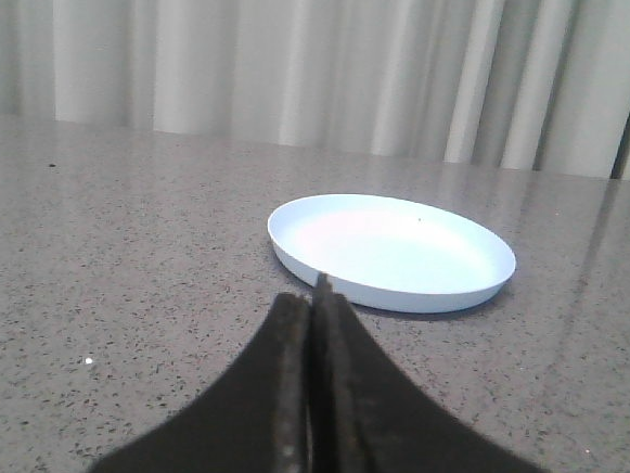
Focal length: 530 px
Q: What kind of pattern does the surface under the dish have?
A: It has a fine speckled pattern of light and dark flecks on a grey-brown background.
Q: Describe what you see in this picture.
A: An empty, pale oval dish sits on a flat surface, with a light, vertically folded backdrop behind it. A dark, blurry shape, probably part of the gripper, reaches up from the bottom edge. Nothing else stands out on the surface.
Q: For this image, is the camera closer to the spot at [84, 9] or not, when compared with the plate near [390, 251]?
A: no
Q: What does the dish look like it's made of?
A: It looks like smooth, glossy ceramic or plastic.
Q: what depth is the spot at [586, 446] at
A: 0.243m
